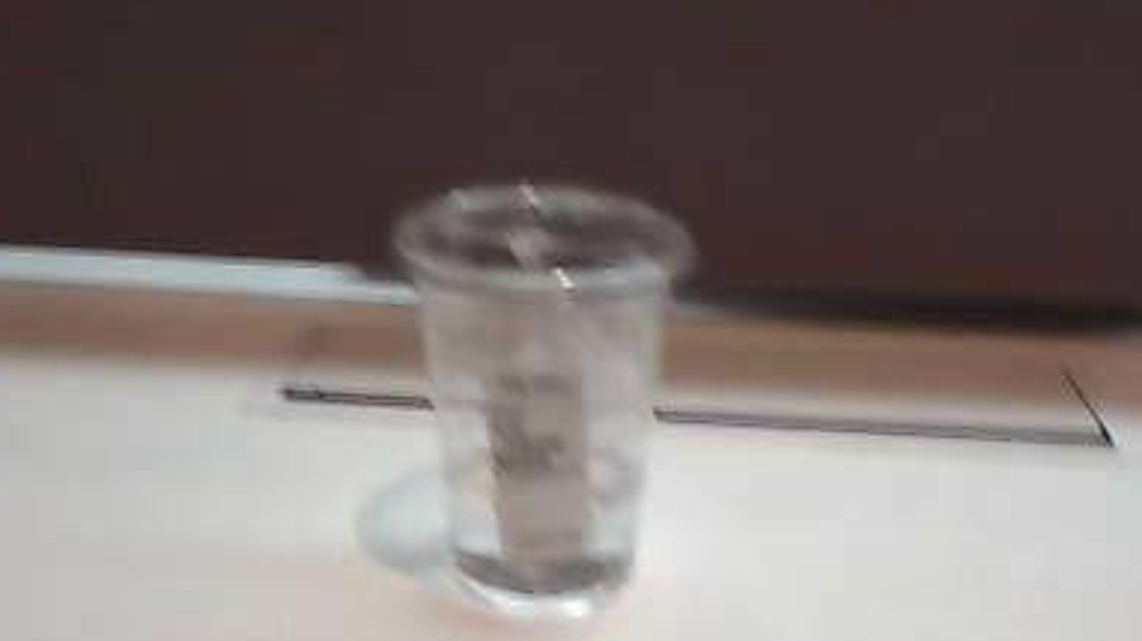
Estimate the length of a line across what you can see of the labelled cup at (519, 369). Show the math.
Physical size: about 14.0 cm
Opposite edges: (477, 591), (554, 186)
Apparent size = sqrt((554 - 477)^2 + (591 - 186)^2) = 412 px
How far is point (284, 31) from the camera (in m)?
0.649
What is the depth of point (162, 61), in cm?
66.1
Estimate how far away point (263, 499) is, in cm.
53.2
